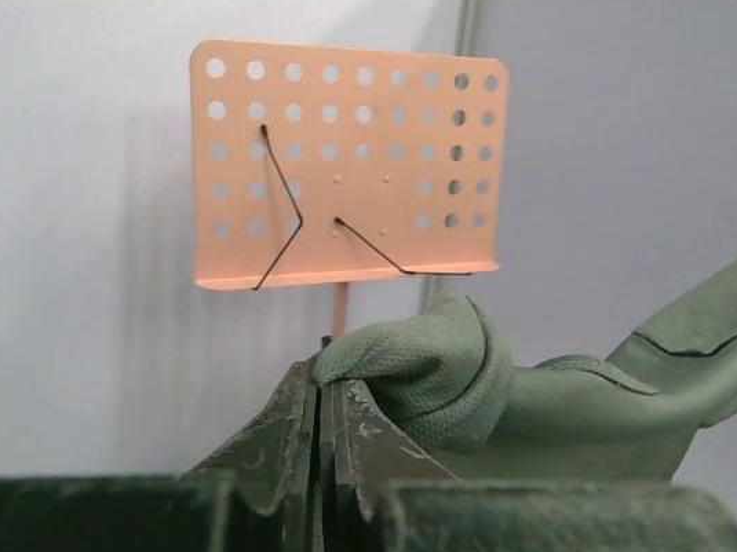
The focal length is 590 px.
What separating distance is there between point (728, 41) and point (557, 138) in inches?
10.35

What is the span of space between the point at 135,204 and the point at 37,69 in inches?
7.60

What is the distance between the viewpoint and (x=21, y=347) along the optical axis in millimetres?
724

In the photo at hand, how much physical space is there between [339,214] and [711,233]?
53.1 cm

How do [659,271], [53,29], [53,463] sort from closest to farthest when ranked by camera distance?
[53,29] < [53,463] < [659,271]

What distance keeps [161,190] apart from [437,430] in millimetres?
733

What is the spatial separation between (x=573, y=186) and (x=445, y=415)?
0.93 metres

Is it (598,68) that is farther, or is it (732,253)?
(598,68)

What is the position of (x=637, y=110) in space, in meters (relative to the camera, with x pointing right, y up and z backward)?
(0.391, 0.241, -0.895)

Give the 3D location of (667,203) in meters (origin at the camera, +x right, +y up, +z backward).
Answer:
(0.433, 0.105, -0.886)

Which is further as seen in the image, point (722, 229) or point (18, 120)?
point (722, 229)

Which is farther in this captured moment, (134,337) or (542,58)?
(542,58)

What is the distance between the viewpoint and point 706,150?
0.84 meters

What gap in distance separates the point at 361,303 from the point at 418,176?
0.42 m

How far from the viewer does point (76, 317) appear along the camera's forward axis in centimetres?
76.0

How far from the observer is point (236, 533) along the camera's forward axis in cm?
3.7

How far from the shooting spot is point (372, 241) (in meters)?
0.74

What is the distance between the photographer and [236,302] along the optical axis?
3.047ft

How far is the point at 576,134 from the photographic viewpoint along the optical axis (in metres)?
0.97

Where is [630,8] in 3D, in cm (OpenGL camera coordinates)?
(37.3, 38.2, -87.9)

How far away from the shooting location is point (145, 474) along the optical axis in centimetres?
91.0

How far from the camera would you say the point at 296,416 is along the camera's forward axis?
0.10 m

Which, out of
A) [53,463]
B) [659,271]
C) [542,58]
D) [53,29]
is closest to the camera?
[53,29]
